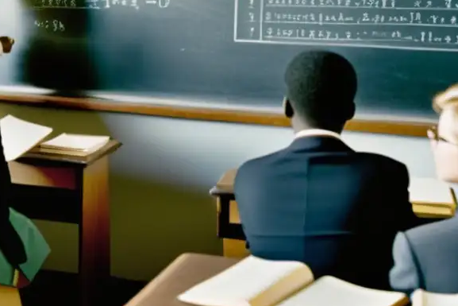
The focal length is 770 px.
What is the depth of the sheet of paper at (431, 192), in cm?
234.8
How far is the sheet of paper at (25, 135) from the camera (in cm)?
297.3
